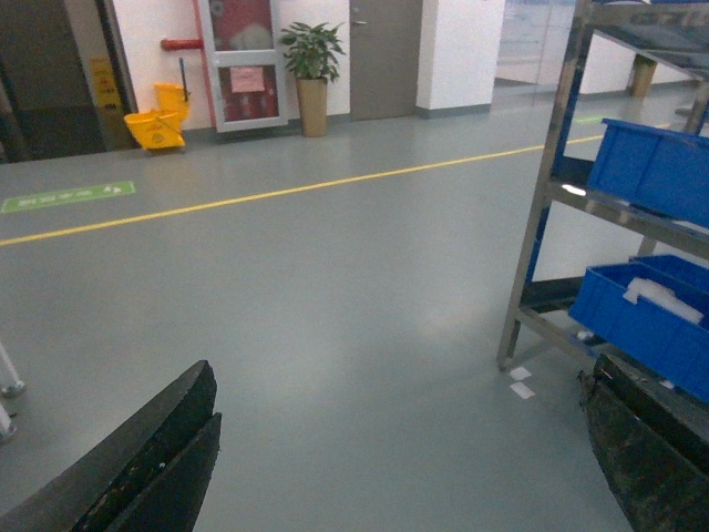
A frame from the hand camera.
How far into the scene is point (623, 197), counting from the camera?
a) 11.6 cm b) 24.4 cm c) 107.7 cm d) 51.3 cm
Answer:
c
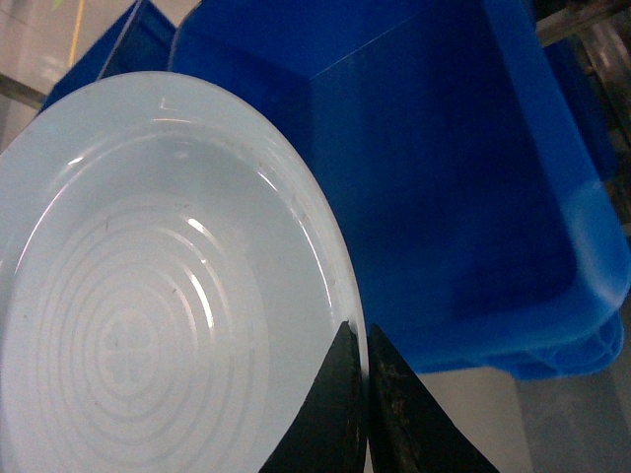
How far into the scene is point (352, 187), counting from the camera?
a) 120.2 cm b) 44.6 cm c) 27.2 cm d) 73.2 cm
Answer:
b
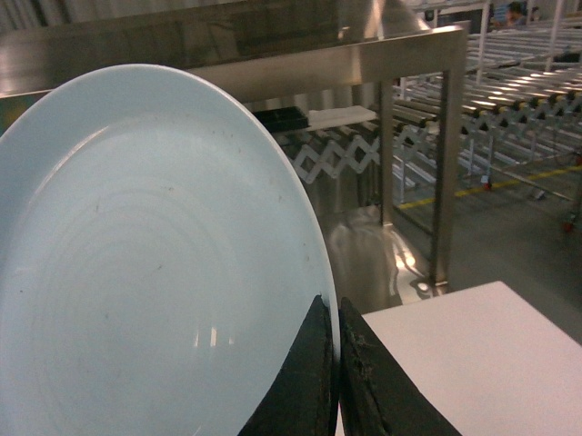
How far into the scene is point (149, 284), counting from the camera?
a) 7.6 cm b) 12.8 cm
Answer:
b
